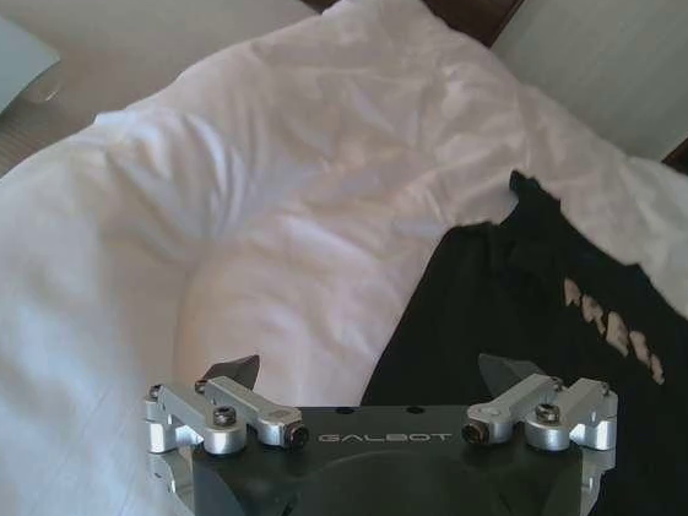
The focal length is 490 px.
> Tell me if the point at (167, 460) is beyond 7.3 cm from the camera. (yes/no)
Yes.
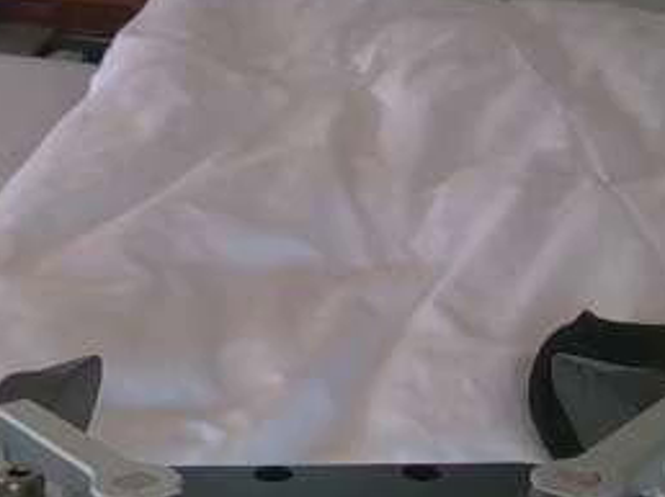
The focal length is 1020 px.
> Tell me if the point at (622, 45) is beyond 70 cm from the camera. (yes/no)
Yes.
